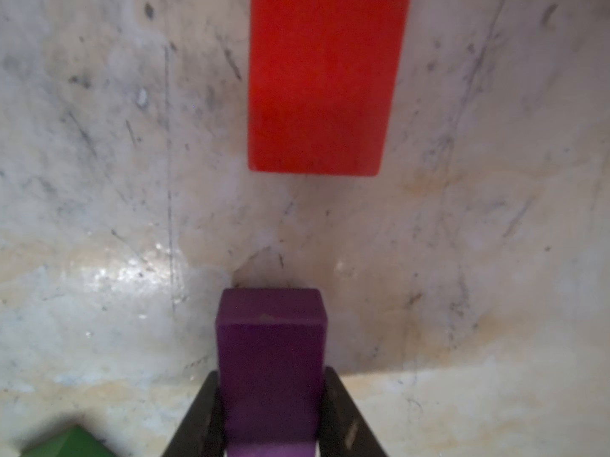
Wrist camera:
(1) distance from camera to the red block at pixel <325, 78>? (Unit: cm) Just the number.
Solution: 5.9
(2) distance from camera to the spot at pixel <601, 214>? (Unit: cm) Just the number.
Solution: 10.0
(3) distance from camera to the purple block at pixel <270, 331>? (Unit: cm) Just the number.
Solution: 7.8
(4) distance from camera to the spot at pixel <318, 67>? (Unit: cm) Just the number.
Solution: 5.8
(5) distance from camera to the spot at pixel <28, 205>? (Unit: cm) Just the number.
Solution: 6.8
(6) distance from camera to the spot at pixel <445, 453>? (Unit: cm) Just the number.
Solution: 13.1
